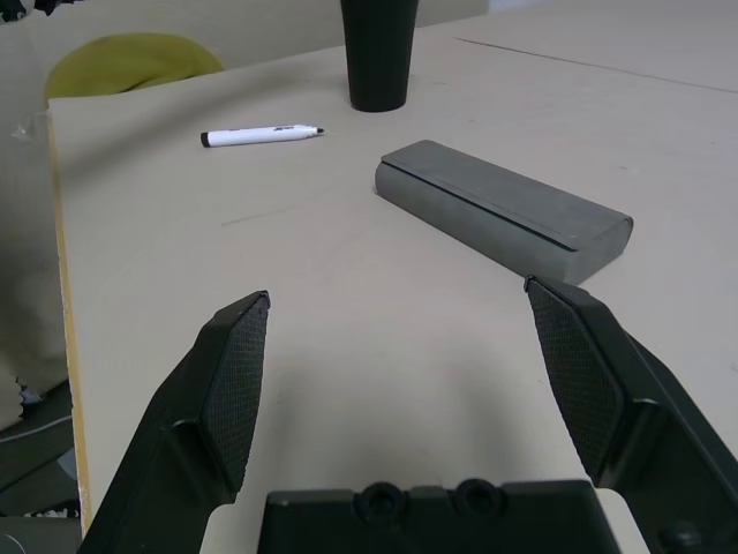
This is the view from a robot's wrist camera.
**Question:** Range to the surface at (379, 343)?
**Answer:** approx. 8.4 inches

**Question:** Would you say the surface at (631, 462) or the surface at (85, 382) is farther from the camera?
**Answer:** the surface at (85, 382)

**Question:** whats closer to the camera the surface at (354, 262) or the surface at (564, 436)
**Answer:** the surface at (564, 436)

